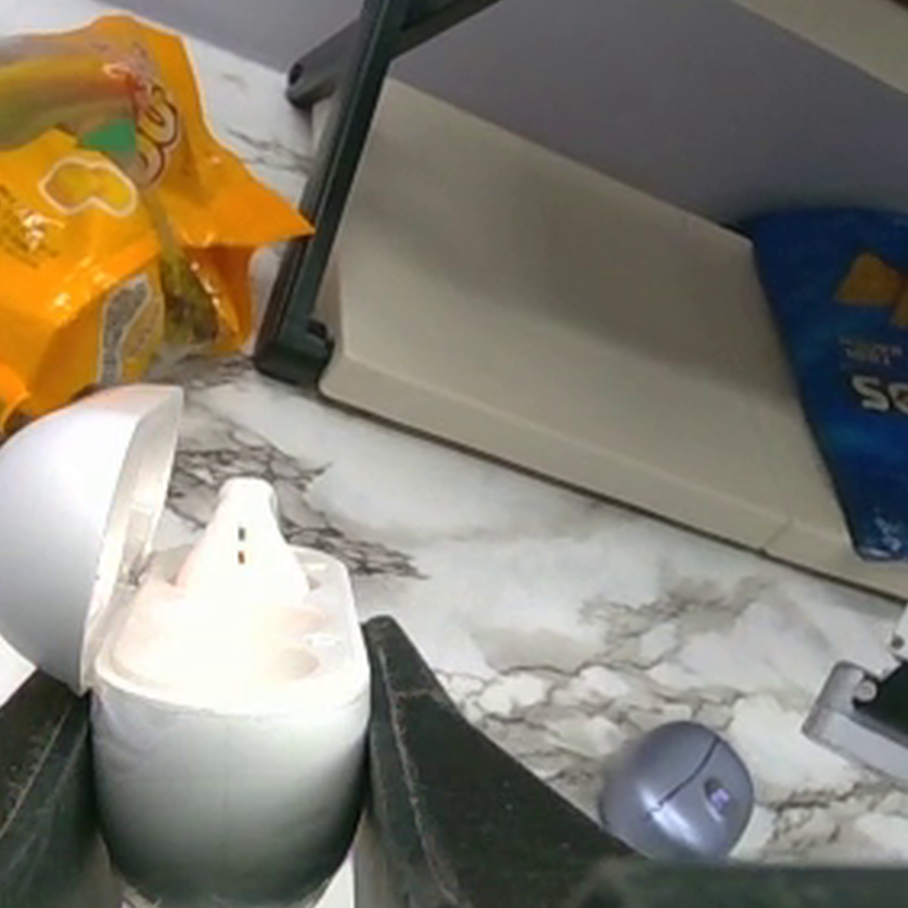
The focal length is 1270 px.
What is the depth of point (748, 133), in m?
0.728
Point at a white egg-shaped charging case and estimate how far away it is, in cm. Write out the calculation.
Location: (214, 652)
Endpoints: (75, 406), (314, 898)
Size in the image = √((314 - 75)² + (898 - 406)²) = 547 px
Real size ≈ 4.8 cm
Depth = focal length · real size / size in the image = 1270 · 4.8 / 547 = 11.1 cm
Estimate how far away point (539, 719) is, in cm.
46.0
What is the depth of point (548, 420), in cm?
53.6
